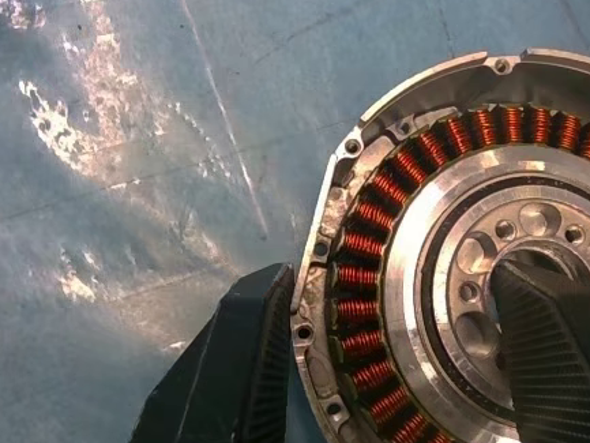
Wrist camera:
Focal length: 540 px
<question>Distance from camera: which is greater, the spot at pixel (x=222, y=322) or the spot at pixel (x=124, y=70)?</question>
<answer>spot at pixel (x=124, y=70)</answer>
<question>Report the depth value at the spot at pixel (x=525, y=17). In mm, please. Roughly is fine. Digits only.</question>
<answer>149</answer>
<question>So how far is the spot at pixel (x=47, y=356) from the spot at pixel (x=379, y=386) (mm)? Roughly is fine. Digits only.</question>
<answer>64</answer>
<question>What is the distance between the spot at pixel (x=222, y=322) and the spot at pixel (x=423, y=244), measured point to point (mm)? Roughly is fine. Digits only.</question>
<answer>43</answer>
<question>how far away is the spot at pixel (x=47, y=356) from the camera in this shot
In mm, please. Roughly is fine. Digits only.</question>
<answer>106</answer>
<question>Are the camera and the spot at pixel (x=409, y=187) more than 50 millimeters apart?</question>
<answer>Yep</answer>
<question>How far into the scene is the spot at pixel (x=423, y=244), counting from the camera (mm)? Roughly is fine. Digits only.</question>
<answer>102</answer>
